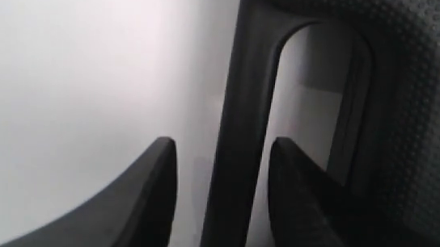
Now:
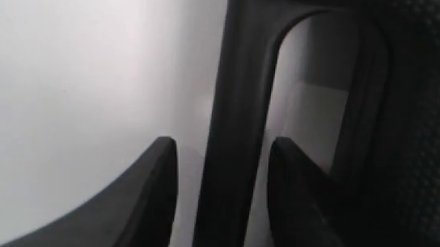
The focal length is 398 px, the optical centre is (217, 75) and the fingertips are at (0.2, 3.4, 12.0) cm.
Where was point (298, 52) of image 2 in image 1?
[298, 57]
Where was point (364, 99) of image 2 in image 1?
[353, 98]
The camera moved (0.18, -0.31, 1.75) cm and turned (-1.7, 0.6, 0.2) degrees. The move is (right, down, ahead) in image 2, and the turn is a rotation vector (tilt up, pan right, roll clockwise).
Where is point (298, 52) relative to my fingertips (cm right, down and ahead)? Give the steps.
Same point in image 1: (298, 57)
Lens distortion: small
Without the rotation = (298, 57) rotated by (1.7, -0.6, -0.2) degrees = (294, 45)
Parallax in y = 45 - 52 = -7 px, too small to triangulate
Depth by eye ≈ 13.4 cm
Right of the camera = (x - centre x) × depth / focal length = (298 - 217) × 13.4 / 398 = 2.7 cm
Down from the camera = (y - centre y) × depth / focal length = (52 - 75) × 13.4 / 398 = -0.8 cm
From the fingertips = (right, down, depth) - fingertips = (2.7, -0.8, 13.4) - (0.2, 3.4, 12.0) = (2.5, -4.2, 1.4) cm
Between the fingers? no
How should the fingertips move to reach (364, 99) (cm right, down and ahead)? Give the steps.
Same point in image 1: (353, 98)
Lens distortion: small
Without the rotation = (353, 98) rotated by (1.7, -0.6, -0.2) degrees = (348, 86)
Parallax in x = 348 - 364 = -16 px
Pixels from centre = 348 - 217 = 131 px
Depth = (focal length × move right - pixels from centre × move ahead) / parallax = (398 × 0.18 - 131 × 1.75) / (-16) = (71.64 - 229.25) / (-16) = -157.61 / (-16) = 9.9 cm
Right of the camera = (x - centre x) × depth / focal length = (364 - 217) × 9.9 / 398 = 3.7 cm
Down from the camera = (y - centre y) × depth / focal length = (99 - 75) × 9.9 / 398 = 0.6 cm
From the fingertips = (right, down, depth) - fingertips = (3.7, 0.6, 9.9) - (0.2, 3.4, 12.0) = (3.5, -2.8, -2.1) cm
Between the fingers? no
